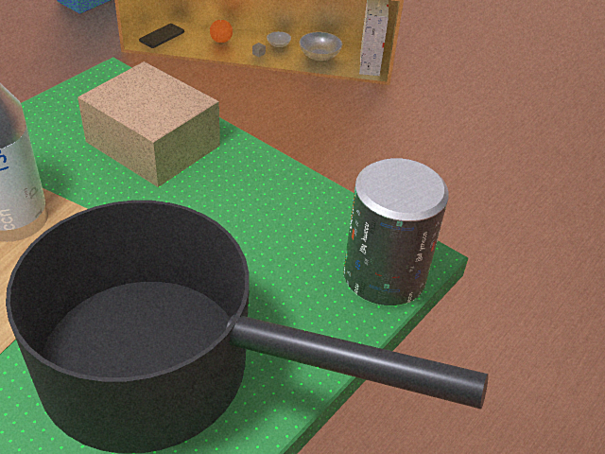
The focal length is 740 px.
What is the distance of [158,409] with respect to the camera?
497 mm

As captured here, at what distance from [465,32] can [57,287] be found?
216.4cm

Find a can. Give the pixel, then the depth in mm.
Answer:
(393, 231), 579 mm

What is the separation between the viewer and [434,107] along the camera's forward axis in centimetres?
217.9

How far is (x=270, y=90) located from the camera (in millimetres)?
2198

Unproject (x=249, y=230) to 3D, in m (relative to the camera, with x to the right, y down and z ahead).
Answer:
(-0.051, 0.003, 0.703)

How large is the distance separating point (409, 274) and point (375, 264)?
0.100 feet

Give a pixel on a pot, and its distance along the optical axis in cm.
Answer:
(160, 316), 61.8 cm

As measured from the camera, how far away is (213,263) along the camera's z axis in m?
0.602

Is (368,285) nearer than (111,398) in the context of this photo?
No

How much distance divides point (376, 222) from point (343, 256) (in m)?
0.111

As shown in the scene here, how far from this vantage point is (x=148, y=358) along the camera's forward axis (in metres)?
0.587

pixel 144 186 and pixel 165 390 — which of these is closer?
pixel 165 390

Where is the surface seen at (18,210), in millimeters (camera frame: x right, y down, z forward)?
(-252, -15, 653)

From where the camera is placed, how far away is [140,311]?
0.620 meters

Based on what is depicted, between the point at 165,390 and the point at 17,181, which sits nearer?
the point at 165,390

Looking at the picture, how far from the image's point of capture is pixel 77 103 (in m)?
0.832

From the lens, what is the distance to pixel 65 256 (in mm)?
582

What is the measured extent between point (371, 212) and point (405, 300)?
0.335 feet

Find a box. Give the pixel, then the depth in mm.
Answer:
(150, 122), 719 mm
